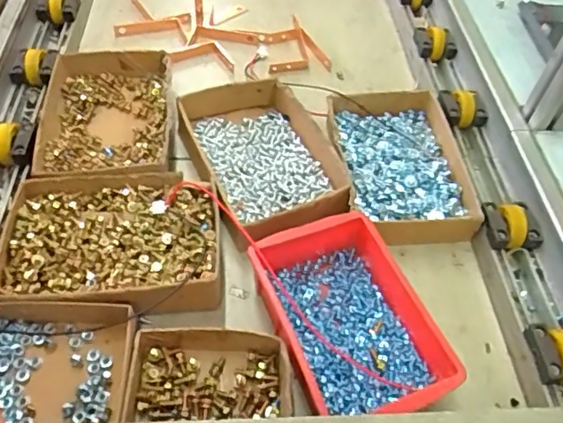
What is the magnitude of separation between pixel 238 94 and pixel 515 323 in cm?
43.6

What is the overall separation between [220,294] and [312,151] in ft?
0.753

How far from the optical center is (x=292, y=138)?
2.239 feet

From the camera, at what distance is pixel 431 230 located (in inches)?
22.88

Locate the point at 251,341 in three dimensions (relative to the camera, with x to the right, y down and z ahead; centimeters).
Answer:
(-2.8, 12.0, 48.9)

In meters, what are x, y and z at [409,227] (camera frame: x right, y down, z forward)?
(0.139, 0.018, 0.572)

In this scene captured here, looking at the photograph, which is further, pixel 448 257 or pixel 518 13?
pixel 518 13

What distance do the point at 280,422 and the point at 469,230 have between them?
1.027 ft

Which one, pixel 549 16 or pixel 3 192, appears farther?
pixel 549 16

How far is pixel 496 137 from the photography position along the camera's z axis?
0.675 meters

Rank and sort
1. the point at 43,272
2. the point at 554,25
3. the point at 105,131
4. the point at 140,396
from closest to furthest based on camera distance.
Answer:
the point at 140,396 → the point at 43,272 → the point at 105,131 → the point at 554,25

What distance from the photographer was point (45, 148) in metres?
0.610

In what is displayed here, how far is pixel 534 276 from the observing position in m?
0.554

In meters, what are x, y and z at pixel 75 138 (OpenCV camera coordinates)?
(-0.253, -0.090, 0.647)

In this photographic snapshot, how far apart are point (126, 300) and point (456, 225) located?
0.354 metres

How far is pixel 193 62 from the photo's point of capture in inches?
31.82

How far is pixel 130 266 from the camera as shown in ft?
1.731

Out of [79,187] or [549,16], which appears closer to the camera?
[79,187]

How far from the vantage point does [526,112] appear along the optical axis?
2.074ft

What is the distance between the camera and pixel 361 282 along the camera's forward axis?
55.7 centimetres

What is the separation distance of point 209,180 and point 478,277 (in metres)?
0.318

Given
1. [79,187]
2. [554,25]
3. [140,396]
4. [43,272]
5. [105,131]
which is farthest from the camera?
[554,25]

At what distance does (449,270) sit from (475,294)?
0.039 metres
